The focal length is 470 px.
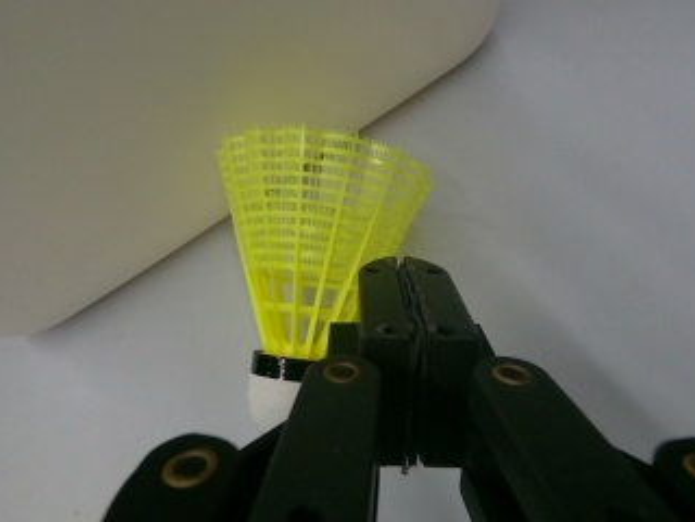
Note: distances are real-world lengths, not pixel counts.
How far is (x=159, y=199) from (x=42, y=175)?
34mm

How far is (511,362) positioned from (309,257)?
6.5 centimetres

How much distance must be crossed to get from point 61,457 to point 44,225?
0.271 feet

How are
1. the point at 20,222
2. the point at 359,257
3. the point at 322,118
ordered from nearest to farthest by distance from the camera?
the point at 359,257, the point at 20,222, the point at 322,118

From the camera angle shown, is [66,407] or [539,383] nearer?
[539,383]

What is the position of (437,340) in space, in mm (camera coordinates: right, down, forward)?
(14, 13, 75)

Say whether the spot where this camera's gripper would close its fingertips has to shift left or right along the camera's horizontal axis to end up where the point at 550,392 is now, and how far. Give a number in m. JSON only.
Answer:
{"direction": "right", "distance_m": 0.018}

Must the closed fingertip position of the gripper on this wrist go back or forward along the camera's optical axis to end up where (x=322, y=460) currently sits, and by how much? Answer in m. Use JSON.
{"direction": "back", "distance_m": 0.058}

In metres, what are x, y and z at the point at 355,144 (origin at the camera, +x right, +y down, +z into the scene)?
(0.002, -0.031, 0.126)

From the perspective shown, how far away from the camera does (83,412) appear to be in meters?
0.169

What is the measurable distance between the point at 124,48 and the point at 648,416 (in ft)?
0.528

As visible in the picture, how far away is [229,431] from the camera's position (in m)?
0.151

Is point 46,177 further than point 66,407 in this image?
No

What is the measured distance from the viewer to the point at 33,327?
173 millimetres

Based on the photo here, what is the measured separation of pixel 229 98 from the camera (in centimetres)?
13.9

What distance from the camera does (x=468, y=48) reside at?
0.175 meters

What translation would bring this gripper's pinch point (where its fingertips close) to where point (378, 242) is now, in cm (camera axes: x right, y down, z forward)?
(-0.2, -1.1, 0.6)

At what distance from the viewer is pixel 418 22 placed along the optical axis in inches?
6.02

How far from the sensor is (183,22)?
0.380 ft

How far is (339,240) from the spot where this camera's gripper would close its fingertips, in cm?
2.1

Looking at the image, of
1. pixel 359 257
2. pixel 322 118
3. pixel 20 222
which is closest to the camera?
pixel 359 257

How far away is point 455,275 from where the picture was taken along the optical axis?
15.4 cm

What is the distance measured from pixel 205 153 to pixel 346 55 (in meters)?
0.054

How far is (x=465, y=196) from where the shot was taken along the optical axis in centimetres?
16.6

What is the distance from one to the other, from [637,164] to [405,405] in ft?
0.422

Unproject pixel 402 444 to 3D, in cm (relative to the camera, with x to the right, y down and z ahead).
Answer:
(0.9, 3.0, 7.8)

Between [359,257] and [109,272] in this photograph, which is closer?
[359,257]
